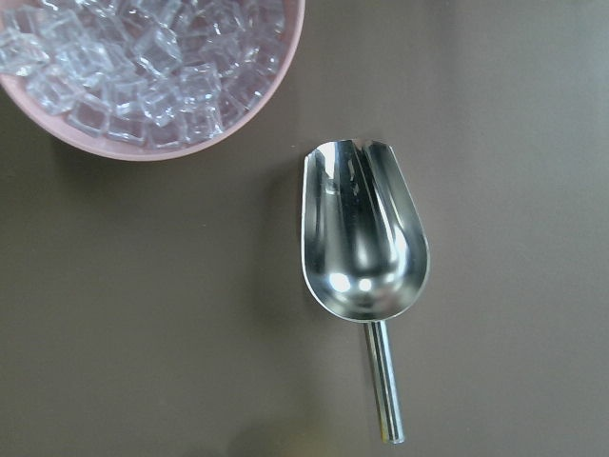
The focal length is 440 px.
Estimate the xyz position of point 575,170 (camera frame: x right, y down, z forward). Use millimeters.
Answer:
(233, -49, 380)

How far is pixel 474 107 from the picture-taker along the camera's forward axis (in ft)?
1.221

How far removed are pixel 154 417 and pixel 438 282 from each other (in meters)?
0.273

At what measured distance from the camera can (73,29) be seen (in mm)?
292

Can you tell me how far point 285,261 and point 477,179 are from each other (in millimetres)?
178

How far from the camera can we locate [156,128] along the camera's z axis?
0.966ft

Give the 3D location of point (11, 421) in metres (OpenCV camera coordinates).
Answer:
(-0.254, 0.168, 0.377)

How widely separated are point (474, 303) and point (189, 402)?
26.3 centimetres

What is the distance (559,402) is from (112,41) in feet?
1.541

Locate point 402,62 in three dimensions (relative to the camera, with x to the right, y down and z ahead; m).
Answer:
(0.081, -0.137, 0.366)

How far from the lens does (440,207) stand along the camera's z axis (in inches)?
14.91

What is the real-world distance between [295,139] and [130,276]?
7.10 inches

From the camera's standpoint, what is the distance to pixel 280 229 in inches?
14.67

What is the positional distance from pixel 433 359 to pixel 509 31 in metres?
0.288

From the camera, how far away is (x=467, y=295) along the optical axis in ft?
1.268

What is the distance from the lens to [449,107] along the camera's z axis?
371mm

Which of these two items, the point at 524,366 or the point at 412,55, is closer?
the point at 412,55

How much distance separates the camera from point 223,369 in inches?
15.00

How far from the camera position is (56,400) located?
37.7cm

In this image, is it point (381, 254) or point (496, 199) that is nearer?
point (381, 254)
